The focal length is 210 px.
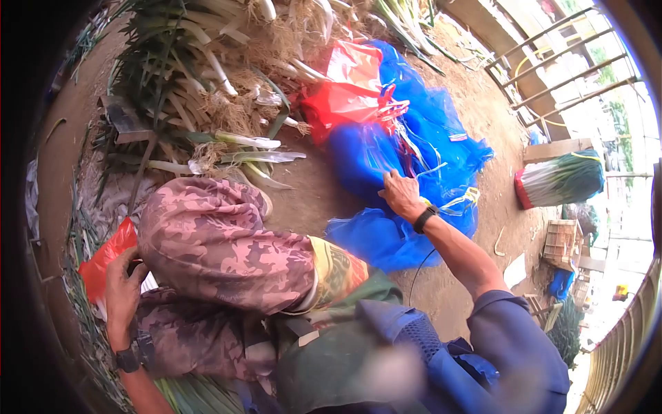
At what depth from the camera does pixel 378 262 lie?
0.621 m

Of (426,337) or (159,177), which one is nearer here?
(426,337)

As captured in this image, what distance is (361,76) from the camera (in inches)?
23.99

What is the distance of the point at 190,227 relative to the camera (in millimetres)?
194

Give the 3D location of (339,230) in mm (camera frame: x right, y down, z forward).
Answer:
(-22, 64, 698)

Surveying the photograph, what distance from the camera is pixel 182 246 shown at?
0.179 meters

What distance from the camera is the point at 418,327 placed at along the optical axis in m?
0.233

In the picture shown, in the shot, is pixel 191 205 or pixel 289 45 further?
pixel 289 45

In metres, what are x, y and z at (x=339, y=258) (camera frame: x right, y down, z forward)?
(-0.011, 0.088, 0.384)

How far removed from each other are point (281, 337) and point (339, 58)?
2.528ft

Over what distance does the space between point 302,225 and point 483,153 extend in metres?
0.873

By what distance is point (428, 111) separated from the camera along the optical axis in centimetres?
73.0

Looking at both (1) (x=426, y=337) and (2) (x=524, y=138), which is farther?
(2) (x=524, y=138)

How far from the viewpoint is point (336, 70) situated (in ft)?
1.814

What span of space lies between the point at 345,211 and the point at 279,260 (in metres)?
0.461

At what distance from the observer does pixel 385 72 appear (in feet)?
2.338

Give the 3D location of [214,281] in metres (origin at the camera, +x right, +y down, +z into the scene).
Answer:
(-0.161, 0.087, 0.214)

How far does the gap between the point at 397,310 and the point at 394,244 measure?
0.360m

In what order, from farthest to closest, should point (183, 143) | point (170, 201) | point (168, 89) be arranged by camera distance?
point (183, 143) → point (168, 89) → point (170, 201)

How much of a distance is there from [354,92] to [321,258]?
21.80 inches

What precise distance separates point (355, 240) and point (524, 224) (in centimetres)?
133.5

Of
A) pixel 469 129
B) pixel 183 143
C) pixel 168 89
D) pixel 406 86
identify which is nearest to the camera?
pixel 168 89

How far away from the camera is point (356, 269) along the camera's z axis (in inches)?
16.15
